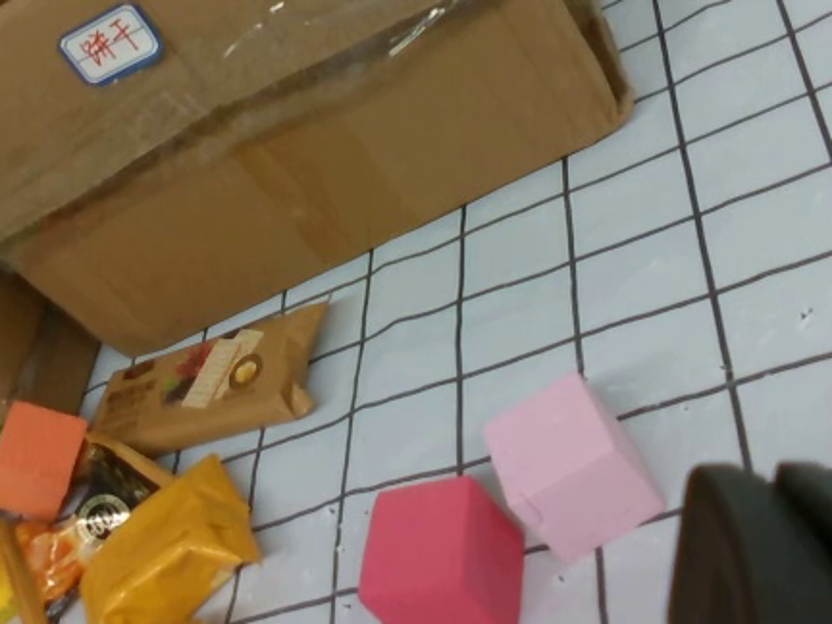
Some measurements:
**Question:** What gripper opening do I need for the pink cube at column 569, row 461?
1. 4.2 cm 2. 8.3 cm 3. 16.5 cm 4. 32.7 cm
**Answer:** 1

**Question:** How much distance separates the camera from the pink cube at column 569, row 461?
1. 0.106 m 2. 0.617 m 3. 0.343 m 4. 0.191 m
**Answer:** 3

